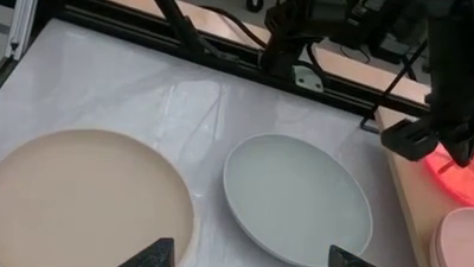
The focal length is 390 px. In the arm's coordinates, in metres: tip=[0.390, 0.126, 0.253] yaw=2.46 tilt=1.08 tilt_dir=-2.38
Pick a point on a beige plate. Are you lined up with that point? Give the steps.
Beige plate: at (84, 196)
Where the gripper would land, going straight down: below the picture
Gap right in the picture ~ -0.083 m
Gap up in the picture ~ 0.186 m
Picture right, in the arm's axes = (cos(yaw), sin(yaw)) = (cos(2.46), sin(2.46)) = (-0.777, 0.630)
Picture up, in the arm's axes = (-sin(yaw), cos(yaw)) = (-0.630, -0.777)
Move = gap right * picture right + gap up * picture up = -0.083 * (-0.777, 0.630) + 0.186 * (-0.630, -0.777) = (-0.053, -0.197) m
New position = tip + move = (0.390, 0.126) + (-0.053, -0.197) = (0.337, -0.071) m
Distance to move = sqrt((-0.053)**2 + (-0.197)**2) = 0.204 m
Lined up (within 0.02 m)? 0.204 >= 0.02, so no
